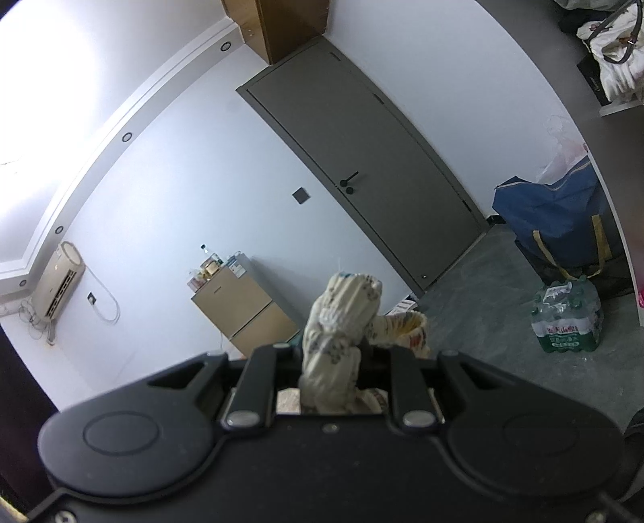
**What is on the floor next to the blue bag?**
a pack of bottles

**Is the grey door seen at x=362, y=161 more remote from the camera than the small tan fridge seen at x=245, y=309? True or false?**
True.

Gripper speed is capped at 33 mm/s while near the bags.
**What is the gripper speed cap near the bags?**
33 mm/s

**How far off is the blue bag seen at x=555, y=225 from whoever took this picture in meters? Reply in plain English.**
Approximately 0.75 m.

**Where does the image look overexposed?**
on the ceiling, upper left

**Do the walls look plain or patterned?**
plain

